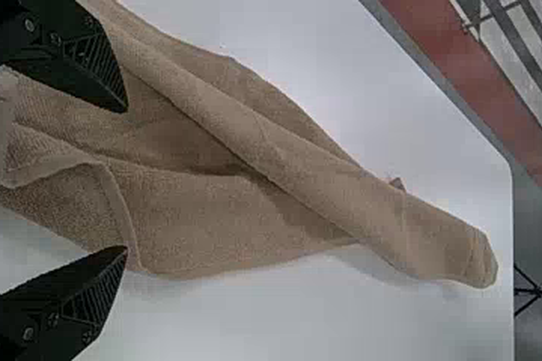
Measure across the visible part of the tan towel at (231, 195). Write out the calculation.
True size ≈ 19.7 cm
Endpoints: (192, 277), (281, 94)
Apparent size = √((281 - 192)² + (277 - 94)²) = 203 px
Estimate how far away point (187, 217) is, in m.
0.27
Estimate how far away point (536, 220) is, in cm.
333.8
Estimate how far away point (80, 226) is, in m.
0.23
